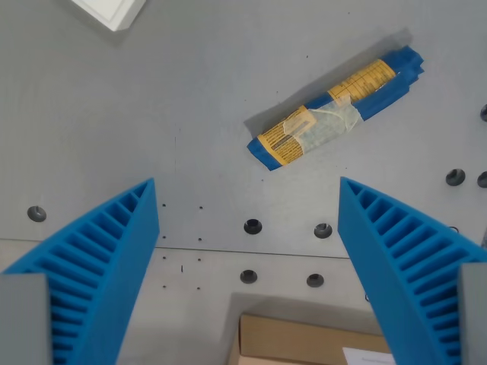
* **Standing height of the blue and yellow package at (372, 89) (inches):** 1.3
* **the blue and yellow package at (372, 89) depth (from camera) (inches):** 14.6
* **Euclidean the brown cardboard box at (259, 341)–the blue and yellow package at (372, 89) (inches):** 10.7
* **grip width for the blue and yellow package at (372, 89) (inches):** 1.4
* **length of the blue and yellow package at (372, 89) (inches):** 6.0
